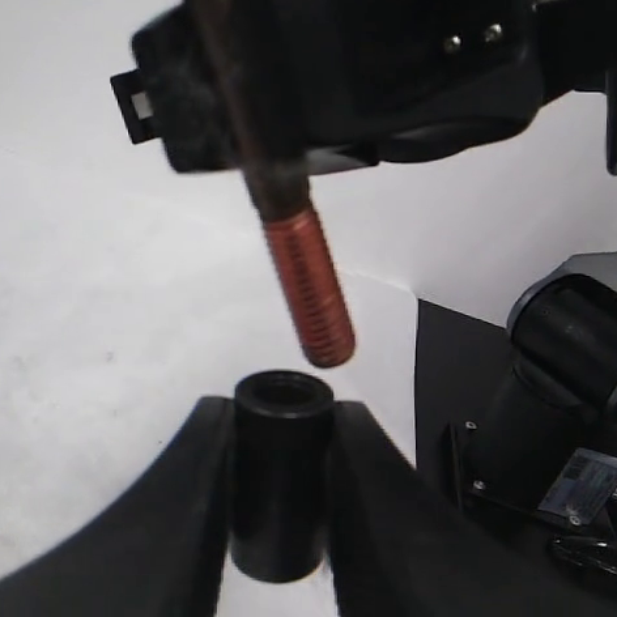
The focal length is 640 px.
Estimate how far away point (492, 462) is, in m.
0.460
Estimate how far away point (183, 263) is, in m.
0.655
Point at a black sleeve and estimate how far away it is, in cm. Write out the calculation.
Pixel: (281, 467)
Edges: (280, 583), (285, 370)
Apparent size = √((285 - 280)² + (583 - 370)²) = 213 px
Physical size ≈ 3.6 cm
Distance from the camera = focal length · physical size / apparent size = 640 · 3.6 / 213 = 10.8 cm
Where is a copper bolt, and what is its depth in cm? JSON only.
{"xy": [310, 284], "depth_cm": 10.0}
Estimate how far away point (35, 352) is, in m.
0.480
